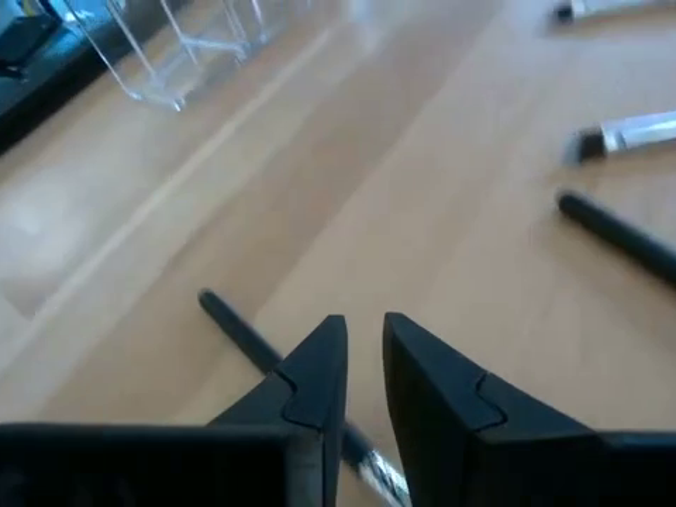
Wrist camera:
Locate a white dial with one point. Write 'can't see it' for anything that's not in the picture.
can't see it
